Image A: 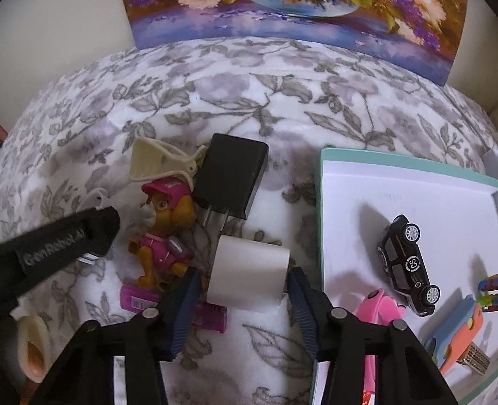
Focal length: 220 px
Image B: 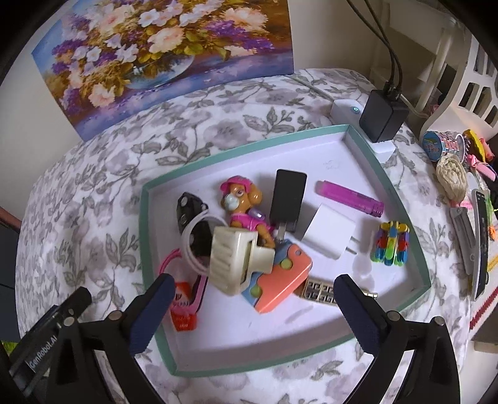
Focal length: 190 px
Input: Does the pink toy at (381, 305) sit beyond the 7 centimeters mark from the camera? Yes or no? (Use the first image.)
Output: yes
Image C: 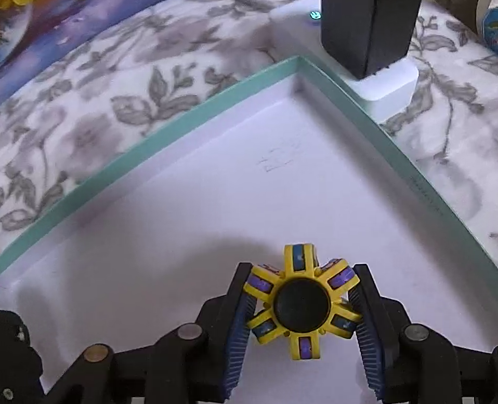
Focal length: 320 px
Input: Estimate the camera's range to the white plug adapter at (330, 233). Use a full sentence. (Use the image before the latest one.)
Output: The distance between the camera and the white plug adapter at (330, 233) comes out to 16.7 centimeters.
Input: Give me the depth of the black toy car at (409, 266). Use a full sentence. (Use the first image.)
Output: The distance between the camera and the black toy car at (409, 266) comes out to 10.1 centimeters.
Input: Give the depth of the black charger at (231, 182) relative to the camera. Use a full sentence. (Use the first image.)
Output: The black charger at (231, 182) is at a depth of 13.8 centimeters.
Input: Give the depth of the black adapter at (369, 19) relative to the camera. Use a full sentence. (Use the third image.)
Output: The camera depth at the black adapter at (369, 19) is 12.4 centimeters.
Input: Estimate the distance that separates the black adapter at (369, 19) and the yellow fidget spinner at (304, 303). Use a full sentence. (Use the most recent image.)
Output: The real-world distance between the black adapter at (369, 19) and the yellow fidget spinner at (304, 303) is approximately 12.6 centimeters.
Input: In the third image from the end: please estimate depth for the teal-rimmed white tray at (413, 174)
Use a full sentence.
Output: The distance between the camera and the teal-rimmed white tray at (413, 174) comes out to 14.8 centimeters.
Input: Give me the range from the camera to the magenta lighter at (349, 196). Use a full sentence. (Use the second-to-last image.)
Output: Along the camera's viewing axis, the magenta lighter at (349, 196) is 19.6 centimeters out.
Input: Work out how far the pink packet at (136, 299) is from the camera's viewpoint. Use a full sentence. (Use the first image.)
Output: The depth of the pink packet at (136, 299) is 12.3 centimeters.
